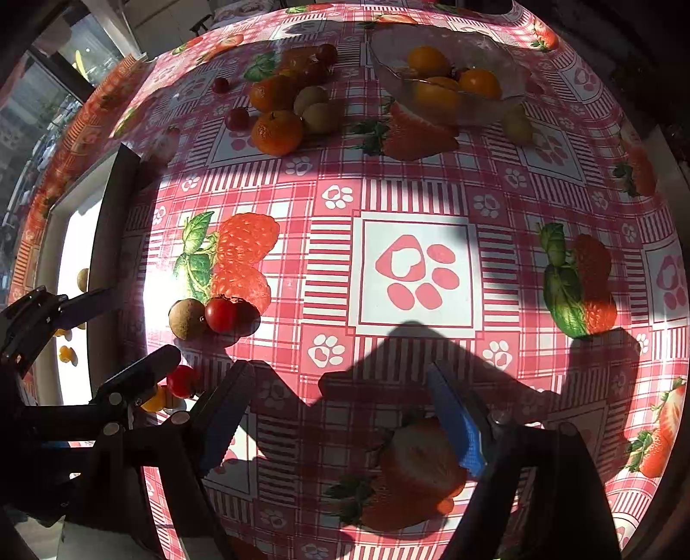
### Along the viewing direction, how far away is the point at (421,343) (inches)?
5.4 in.

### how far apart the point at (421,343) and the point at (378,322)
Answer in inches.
1.0 in.

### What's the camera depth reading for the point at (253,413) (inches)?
5.6 in.

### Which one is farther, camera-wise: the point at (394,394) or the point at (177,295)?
The point at (177,295).

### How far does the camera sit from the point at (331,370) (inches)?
5.6 in.

